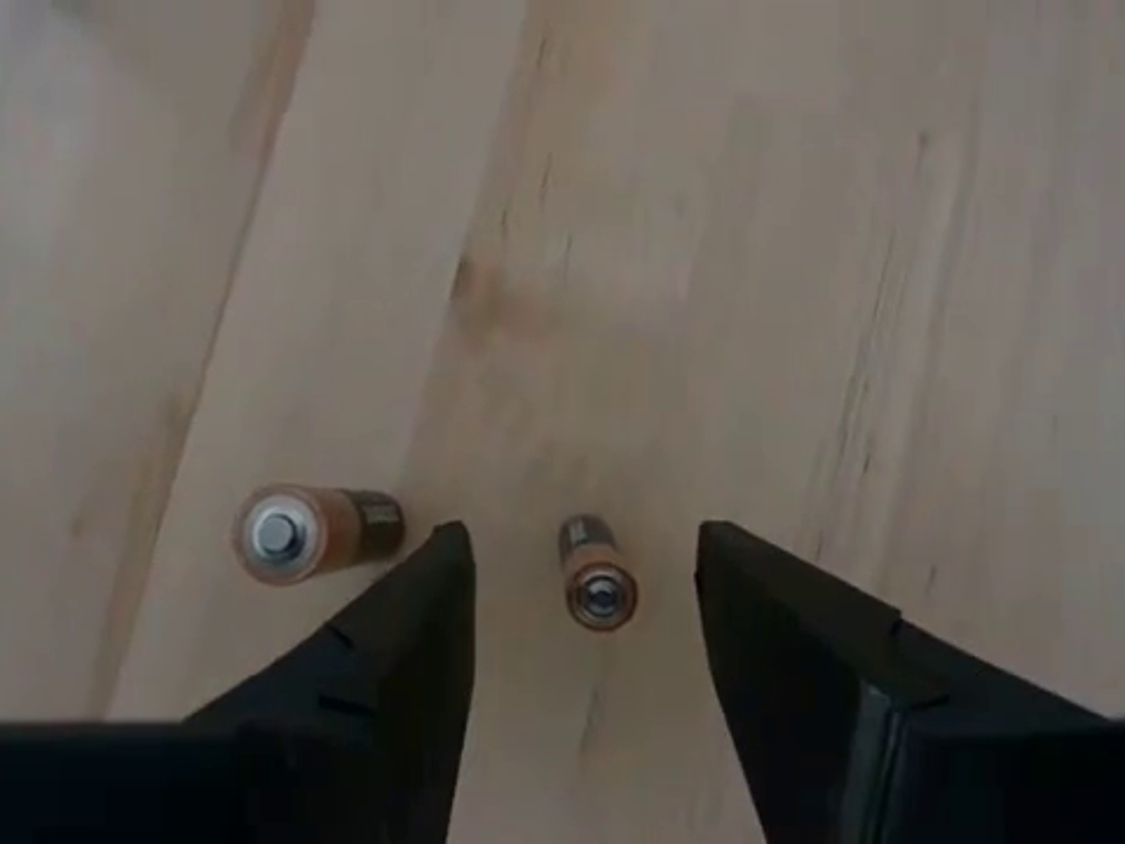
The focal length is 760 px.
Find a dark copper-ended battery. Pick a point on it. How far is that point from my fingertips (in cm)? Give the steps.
Where the fingertips would meet: pixel (575, 561), depth ≈ 11.0 cm
Dark copper-ended battery: pixel (308, 528), depth ≈ 10.2 cm
Ahead = object depth − fingertip depth = 10.2 − 11.0 = -0.8 cm
Right of the fingertips ≈ -3.6 cm
Down from the fingertips ≈ -0.6 cm
Straight-line distance = √(ahead² + right² + down²) = √((-0.8)² + (-3.6)² + (-0.6)²) = 3.7 cm
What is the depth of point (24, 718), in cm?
15.3
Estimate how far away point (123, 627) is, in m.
0.153
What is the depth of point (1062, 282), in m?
0.143
